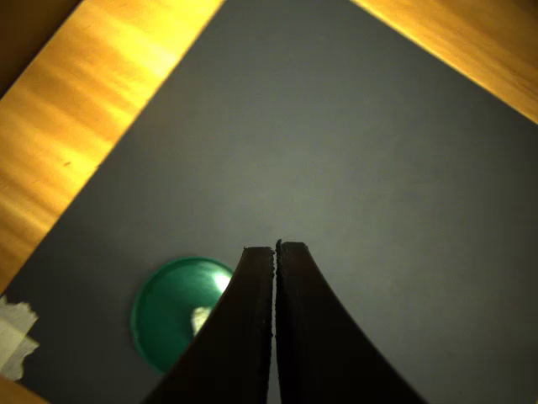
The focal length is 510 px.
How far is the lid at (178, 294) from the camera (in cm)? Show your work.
Actual size ~ 6.5 cm
Endpoints: (139, 353), (204, 258)
Size in the image = sqrt((204 - 139)**2 + (353 - 258)**2) = 115 px
Distance = focal length * actual size / size in the image = 510 * 6.5 / 115 = 28.8 cm
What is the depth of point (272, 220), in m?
0.32
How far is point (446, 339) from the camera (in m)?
0.32
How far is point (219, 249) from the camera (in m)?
0.31
